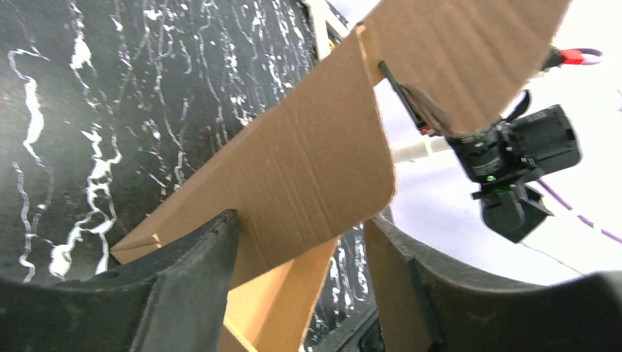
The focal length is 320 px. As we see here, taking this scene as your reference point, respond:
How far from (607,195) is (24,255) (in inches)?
35.88

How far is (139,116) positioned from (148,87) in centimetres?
3.5

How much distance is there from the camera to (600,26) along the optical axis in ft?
2.109

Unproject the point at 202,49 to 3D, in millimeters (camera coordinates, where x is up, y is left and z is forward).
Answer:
(154, 123, 375)

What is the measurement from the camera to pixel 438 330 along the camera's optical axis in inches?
2.65

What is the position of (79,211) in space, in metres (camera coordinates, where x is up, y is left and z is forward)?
(-0.024, 0.164, 0.228)

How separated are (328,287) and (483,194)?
0.850ft

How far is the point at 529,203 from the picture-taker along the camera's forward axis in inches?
15.20

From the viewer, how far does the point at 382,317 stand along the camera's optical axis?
0.377 feet

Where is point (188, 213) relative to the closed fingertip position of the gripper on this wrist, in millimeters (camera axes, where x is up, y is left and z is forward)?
(0, 59, 19)

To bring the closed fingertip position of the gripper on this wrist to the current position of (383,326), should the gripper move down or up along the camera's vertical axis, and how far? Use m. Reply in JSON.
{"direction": "down", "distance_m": 0.035}

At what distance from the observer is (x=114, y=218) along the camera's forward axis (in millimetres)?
248

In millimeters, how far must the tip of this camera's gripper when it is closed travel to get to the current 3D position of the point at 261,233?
20

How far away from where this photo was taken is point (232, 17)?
0.442 metres

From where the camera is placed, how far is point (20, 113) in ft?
0.693

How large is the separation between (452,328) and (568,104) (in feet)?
2.735

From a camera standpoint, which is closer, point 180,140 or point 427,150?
point 180,140

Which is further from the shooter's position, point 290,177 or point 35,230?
point 35,230

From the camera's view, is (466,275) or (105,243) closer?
(466,275)

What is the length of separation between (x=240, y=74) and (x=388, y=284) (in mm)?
384

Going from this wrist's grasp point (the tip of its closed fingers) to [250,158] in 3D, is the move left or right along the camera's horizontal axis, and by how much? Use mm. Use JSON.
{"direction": "left", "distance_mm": 23}

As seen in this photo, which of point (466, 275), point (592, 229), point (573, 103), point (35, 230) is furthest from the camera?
point (573, 103)

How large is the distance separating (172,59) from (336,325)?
43.1cm

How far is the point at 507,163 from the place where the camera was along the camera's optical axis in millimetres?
393

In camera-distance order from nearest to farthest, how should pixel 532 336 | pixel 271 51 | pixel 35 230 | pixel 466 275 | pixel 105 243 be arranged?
pixel 532 336 < pixel 466 275 < pixel 35 230 < pixel 105 243 < pixel 271 51

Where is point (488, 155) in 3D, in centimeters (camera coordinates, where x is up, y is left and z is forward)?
(2.9, -22.3, 38.3)

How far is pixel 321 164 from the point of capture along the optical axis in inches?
5.47
